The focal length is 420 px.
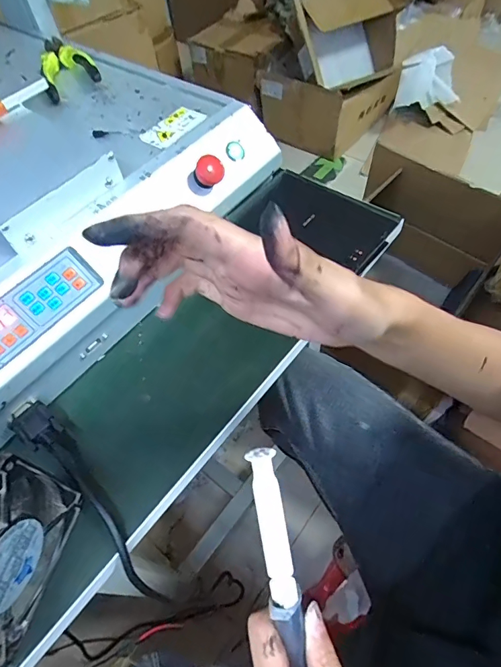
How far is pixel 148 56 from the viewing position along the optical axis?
145.9 cm

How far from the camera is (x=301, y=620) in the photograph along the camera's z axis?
0.232m

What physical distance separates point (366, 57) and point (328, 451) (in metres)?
1.684

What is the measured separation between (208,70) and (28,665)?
2.197 meters

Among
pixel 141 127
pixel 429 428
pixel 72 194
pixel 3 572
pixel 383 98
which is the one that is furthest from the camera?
pixel 383 98

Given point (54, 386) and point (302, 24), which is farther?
point (302, 24)

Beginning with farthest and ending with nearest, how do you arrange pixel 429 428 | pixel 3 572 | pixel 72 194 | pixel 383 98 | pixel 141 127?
1. pixel 383 98
2. pixel 429 428
3. pixel 141 127
4. pixel 72 194
5. pixel 3 572

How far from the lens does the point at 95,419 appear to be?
39.3cm

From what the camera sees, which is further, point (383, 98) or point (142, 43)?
point (383, 98)

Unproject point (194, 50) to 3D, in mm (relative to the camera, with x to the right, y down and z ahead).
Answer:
(-264, -1331, 1952)

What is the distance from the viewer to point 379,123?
192.8 centimetres

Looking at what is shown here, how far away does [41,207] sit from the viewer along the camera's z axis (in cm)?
34.9

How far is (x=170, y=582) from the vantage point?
0.704 m

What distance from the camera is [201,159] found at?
16.04 inches

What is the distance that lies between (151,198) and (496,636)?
0.464 metres

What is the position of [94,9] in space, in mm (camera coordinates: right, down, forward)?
(-508, -1056, 1350)

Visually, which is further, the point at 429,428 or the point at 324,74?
the point at 324,74

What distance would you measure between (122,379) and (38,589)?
7.14 inches

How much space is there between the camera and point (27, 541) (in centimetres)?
28.8

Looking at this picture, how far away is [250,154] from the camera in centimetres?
45.1

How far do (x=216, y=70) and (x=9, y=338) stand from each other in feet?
6.484

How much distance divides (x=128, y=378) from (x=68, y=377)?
57 mm

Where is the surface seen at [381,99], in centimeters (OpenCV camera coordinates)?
(53.3, -95.0, 168.5)
